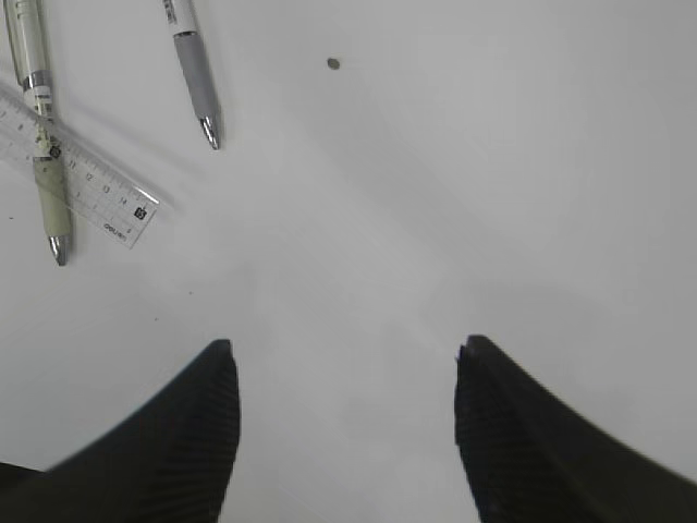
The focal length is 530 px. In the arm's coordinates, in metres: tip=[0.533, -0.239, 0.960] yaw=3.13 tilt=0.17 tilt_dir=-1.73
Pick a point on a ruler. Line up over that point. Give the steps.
Ruler: at (98, 191)
Spot straight below the gripper: (331, 207)
Gap right in the picture: about -0.113 m
Gap up in the picture: about 0.012 m
Picture right, in the arm's axes = (cos(yaw), sin(yaw)) = (cos(3.13), sin(3.13)) = (-1.000, 0.012)
Picture up, in the arm's axes = (-sin(yaw), cos(yaw)) = (-0.012, -1.000)
Move = gap right * picture right + gap up * picture up = -0.113 * (-1.000, 0.012) + 0.012 * (-0.012, -1.000) = (0.113, -0.013) m
Goal = tip + move = (0.533, -0.239) + (0.113, -0.013) = (0.646, -0.252) m
Length of the move = sqrt(0.113^2 + (-0.013)^2) = 0.114 m
Lined up to begin with (within 0.02 m)? 0.114 >= 0.02, so no
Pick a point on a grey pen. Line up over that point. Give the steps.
Grey pen: at (197, 81)
Spot straight below the gripper: (331, 207)
Gap right in the picture: about -0.064 m
Gap up in the picture: about 0.063 m
Picture right, in the arm's axes = (cos(yaw), sin(yaw)) = (cos(3.13), sin(3.13)) = (-1.000, 0.012)
Picture up, in the arm's axes = (-sin(yaw), cos(yaw)) = (-0.012, -1.000)
Move = gap right * picture right + gap up * picture up = -0.064 * (-1.000, 0.012) + 0.063 * (-0.012, -1.000) = (0.063, -0.064) m
Goal = tip + move = (0.533, -0.239) + (0.063, -0.064) = (0.596, -0.303) m
Length of the move = sqrt(0.063^2 + (-0.064)^2) = 0.090 m
Lined up to begin with (within 0.02 m)? 0.090 >= 0.02, so no
